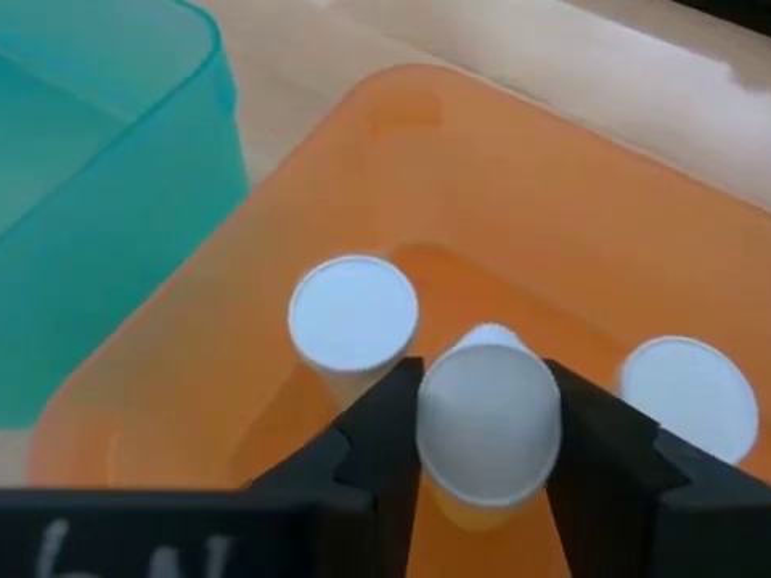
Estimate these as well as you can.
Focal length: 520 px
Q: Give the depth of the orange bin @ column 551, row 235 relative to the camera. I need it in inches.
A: 6.4 in
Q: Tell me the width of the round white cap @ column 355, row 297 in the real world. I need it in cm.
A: 2.6 cm
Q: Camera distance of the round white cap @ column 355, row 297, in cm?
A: 10.4 cm
